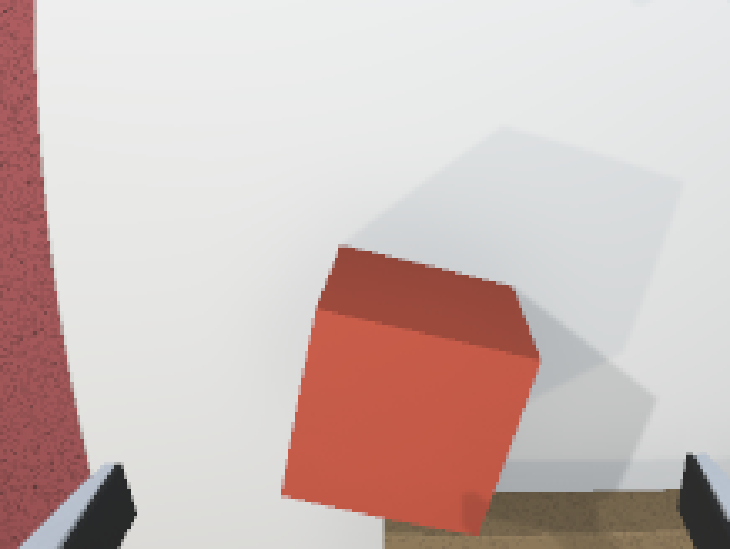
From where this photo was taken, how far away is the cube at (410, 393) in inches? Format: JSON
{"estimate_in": 7.6}
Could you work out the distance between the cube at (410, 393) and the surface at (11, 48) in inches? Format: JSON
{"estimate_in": 35.9}
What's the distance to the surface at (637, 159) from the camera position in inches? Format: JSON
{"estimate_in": 9.1}
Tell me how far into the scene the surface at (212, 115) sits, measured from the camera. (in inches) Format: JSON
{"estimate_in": 9.3}
